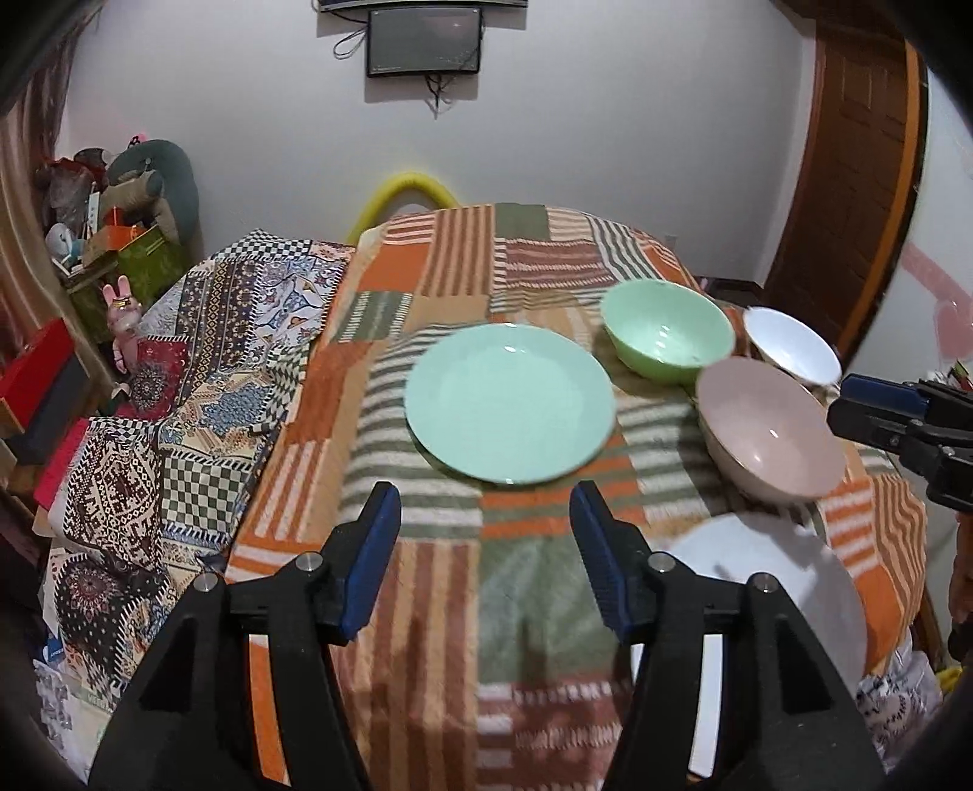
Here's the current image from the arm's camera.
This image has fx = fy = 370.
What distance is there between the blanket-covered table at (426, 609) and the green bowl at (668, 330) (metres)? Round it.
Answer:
0.37 m
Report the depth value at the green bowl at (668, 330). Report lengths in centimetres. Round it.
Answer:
39 cm
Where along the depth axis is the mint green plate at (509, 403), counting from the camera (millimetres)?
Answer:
337 mm
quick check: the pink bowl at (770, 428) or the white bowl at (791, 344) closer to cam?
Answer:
the pink bowl
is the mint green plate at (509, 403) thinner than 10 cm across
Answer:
no
